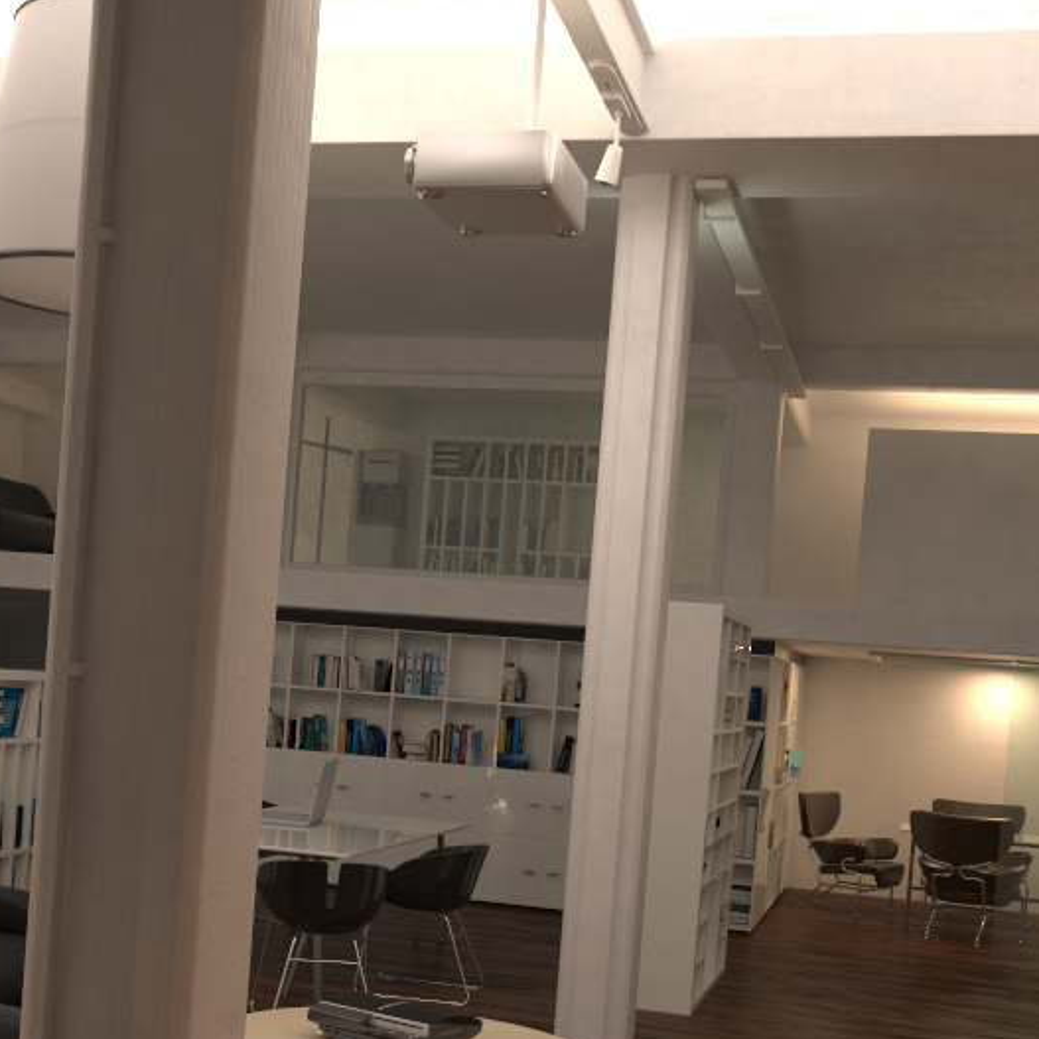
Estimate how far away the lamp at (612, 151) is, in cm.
873.4
